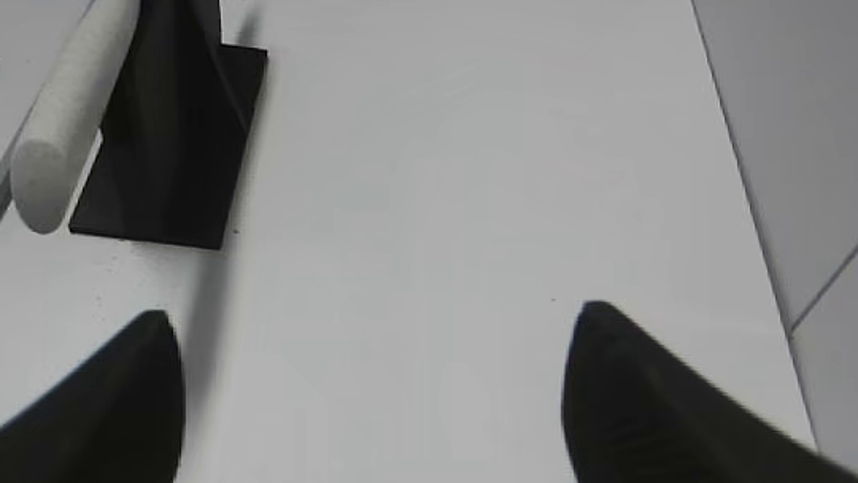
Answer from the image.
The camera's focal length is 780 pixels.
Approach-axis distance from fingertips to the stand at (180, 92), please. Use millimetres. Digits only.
293
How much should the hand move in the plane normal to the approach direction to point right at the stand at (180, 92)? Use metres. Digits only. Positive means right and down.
-0.10, 0.04
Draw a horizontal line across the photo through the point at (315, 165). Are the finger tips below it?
yes
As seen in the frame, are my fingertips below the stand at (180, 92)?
yes
